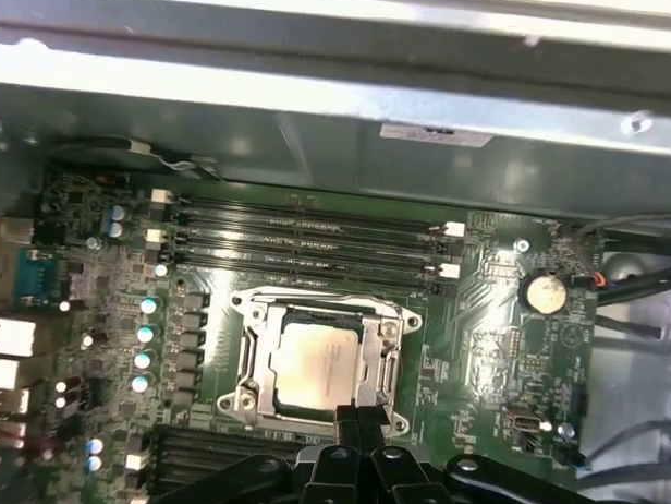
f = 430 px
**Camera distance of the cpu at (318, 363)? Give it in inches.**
It's roughly 8.8 inches from the lens.

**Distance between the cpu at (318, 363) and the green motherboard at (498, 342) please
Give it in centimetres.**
About 9.7 centimetres, straight-line.

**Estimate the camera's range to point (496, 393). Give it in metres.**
Depth: 0.231 metres.

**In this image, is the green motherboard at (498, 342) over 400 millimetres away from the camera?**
no

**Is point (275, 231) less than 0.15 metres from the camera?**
no

